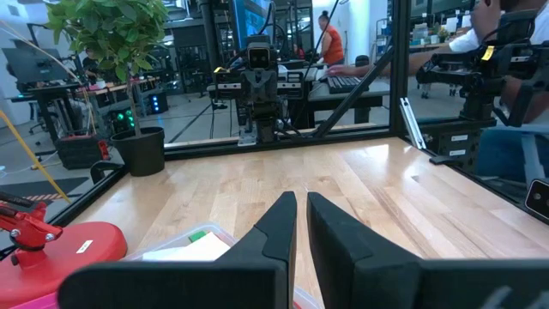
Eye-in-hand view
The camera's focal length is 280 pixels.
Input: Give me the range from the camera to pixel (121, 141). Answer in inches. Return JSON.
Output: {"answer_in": 24.7}
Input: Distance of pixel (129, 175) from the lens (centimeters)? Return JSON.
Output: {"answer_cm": 68.5}
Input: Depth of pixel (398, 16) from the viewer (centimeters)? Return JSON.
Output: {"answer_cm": 66.9}
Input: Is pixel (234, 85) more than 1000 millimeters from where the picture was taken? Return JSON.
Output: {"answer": false}
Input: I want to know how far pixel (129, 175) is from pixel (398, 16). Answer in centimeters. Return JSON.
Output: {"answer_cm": 76.6}
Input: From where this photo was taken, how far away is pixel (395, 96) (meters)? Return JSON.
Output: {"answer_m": 0.736}
